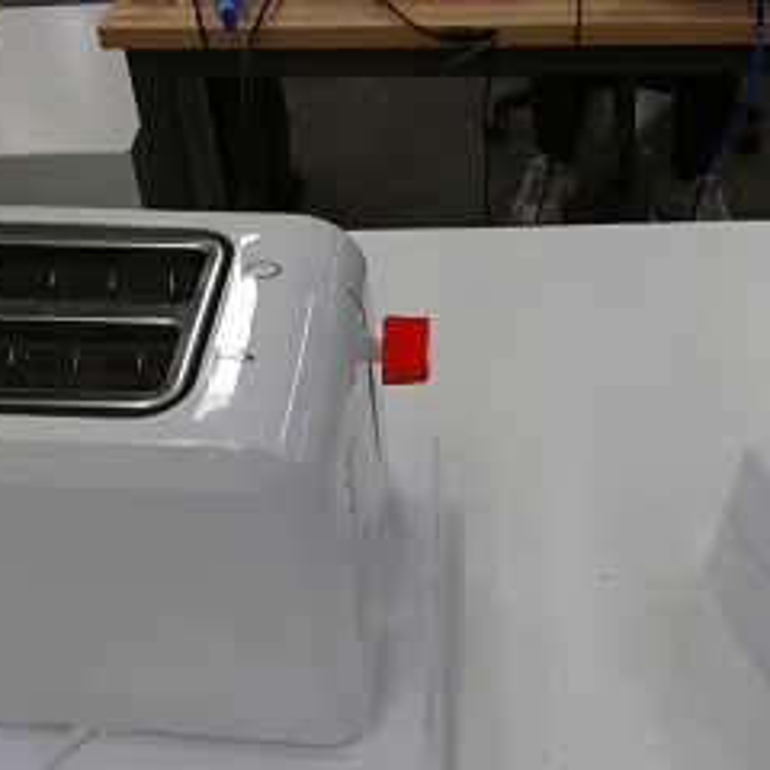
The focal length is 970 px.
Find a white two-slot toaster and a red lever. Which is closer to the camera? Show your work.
White two-slot toaster: at (107, 476), depth ≈ 32.2 cm
Red lever: at (405, 332), depth ≈ 40.6 cm
Compare the depths: 32.2 < 40.6
Closer: white two-slot toaster
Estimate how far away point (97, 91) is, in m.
1.63
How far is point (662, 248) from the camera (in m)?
0.75
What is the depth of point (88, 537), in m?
0.34
